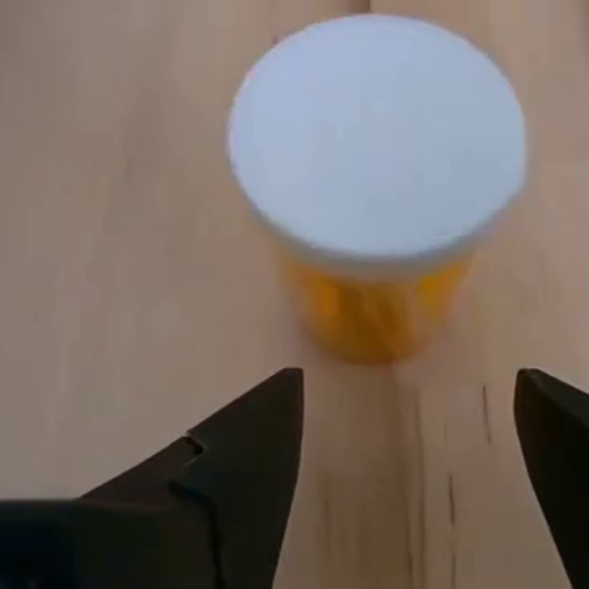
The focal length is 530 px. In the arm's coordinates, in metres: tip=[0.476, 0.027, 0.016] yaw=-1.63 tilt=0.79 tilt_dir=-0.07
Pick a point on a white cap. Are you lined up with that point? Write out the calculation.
White cap: pixel (378, 125)
Spot straight below the gripper: (411, 411)
Offset right in the picture ≈ -0.009 m
Offset up in the picture ≈ 0.029 m
Picture right, in the arm's axes = (cos(yaw), sin(yaw)) = (cos(-1.63), sin(-1.63)) = (-0.059, -0.998)
Picture up, in the arm's axes = (-sin(yaw), cos(yaw)) = (0.998, -0.059)
Move = offset right × picture right + offset up × picture up = -0.009 × (-0.059, -0.998) + 0.029 × (0.998, -0.059) = (0.029, 0.007) m
Goal = tip + move = (0.476, 0.027) + (0.029, 0.007) = (0.505, 0.034) m
Length of the move = √(0.029² + 0.007²) = 0.030 m
Lined up (within 0.02 m)? 0.030 ≥ 0.02, so no
